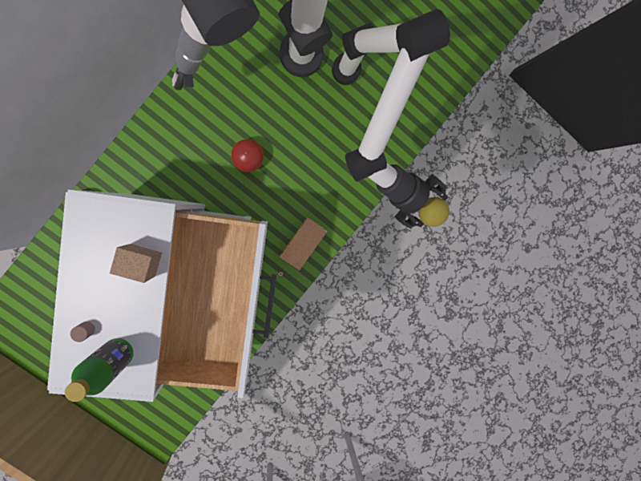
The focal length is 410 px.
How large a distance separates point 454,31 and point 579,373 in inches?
69.65

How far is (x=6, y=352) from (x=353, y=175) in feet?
3.319

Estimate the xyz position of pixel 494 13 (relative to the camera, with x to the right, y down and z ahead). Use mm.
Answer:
(475, -619, 1115)

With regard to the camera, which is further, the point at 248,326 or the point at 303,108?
the point at 303,108

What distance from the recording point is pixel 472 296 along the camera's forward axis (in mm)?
1923

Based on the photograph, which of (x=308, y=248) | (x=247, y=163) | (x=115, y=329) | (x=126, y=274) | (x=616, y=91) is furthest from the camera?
(x=616, y=91)

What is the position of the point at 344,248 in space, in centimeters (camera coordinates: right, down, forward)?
(11.0, 3.4, 184.1)

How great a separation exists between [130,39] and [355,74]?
741 millimetres

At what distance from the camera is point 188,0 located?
20.83 inches

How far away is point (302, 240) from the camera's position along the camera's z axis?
3.545ft

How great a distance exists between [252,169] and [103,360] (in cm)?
55.2

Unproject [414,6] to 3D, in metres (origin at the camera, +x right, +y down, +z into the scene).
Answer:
(0.251, -0.623, 1.092)

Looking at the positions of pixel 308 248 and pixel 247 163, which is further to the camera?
pixel 308 248

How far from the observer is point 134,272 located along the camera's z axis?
0.708 metres

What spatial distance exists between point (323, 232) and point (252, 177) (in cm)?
23.8

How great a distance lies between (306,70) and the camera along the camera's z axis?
1.045 meters

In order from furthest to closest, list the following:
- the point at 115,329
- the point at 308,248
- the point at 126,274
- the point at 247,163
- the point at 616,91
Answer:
the point at 616,91
the point at 308,248
the point at 247,163
the point at 115,329
the point at 126,274

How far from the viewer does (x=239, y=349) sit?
37.66 inches

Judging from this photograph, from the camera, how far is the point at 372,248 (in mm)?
1854

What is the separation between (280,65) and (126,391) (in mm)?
845

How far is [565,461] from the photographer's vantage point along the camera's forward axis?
204.8cm

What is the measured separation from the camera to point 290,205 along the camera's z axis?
1105mm
